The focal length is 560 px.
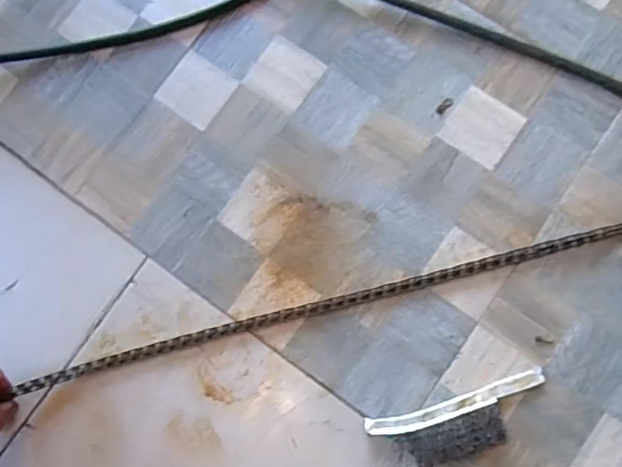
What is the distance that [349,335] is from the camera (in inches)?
20.90

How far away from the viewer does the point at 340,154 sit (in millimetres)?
559

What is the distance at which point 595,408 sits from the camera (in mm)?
515

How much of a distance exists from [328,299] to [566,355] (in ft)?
0.739

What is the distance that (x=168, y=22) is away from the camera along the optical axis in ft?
1.937

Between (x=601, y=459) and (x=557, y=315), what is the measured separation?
0.131 metres

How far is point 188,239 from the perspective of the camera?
0.552 metres

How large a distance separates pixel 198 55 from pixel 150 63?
0.051m

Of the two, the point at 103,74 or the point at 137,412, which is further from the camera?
the point at 103,74

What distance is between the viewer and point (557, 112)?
0.563 meters

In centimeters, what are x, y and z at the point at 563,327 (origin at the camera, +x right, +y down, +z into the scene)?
(23.5, 8.8, 52.8)

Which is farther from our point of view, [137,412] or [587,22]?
[587,22]

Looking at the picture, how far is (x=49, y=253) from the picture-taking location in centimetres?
55.1

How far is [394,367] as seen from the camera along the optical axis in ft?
1.726

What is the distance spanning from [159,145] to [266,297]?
19.2 centimetres

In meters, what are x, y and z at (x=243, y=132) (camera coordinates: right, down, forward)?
(-0.069, -0.103, 0.566)

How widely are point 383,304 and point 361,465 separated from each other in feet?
0.485

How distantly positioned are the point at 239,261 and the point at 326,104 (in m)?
0.182

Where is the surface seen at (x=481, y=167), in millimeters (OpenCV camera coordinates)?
(167, -65, 556)

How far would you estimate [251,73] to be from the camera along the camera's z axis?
576 mm
